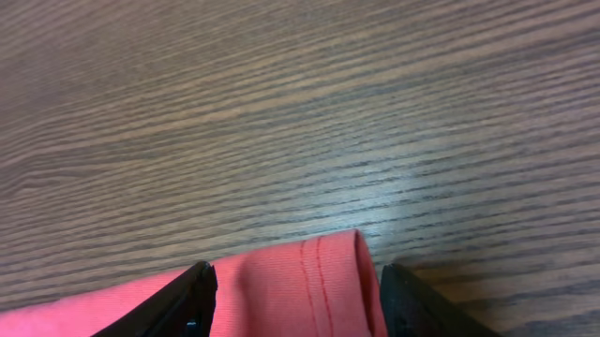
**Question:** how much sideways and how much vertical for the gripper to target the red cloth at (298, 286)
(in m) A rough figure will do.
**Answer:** 0.00 right; 0.02 down

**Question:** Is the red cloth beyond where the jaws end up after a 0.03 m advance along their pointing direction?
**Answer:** No

